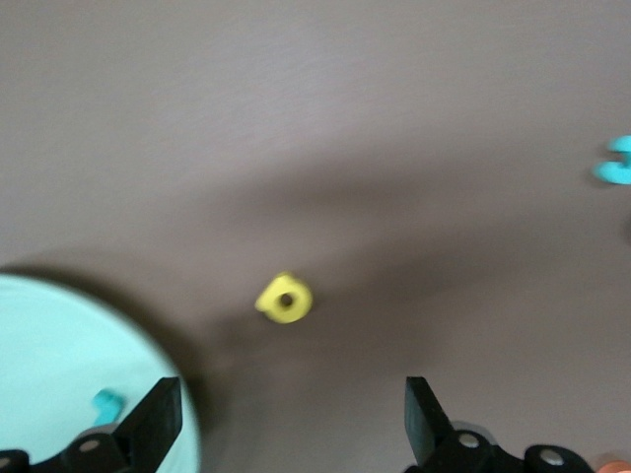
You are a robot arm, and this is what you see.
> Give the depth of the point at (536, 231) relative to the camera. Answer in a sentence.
The point at (536, 231) appears at a camera distance of 0.213 m.
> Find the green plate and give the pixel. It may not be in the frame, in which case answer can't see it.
(58, 373)
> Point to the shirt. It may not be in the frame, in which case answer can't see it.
can't see it
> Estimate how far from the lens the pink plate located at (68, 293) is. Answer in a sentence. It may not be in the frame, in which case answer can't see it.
can't see it
